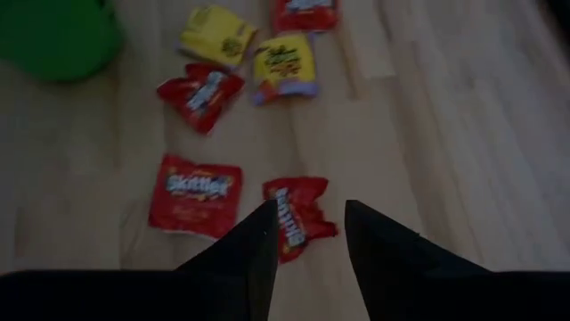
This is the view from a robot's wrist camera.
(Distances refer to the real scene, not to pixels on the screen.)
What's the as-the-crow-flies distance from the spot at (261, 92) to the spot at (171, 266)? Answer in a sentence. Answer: The vector from the spot at (261, 92) to the spot at (171, 266) has a length of 195 millimetres.
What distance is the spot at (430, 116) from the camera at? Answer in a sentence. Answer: From where the picture was taken, the spot at (430, 116) is about 335 millimetres away.
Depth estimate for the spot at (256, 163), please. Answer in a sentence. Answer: The camera depth at the spot at (256, 163) is 302 millimetres.
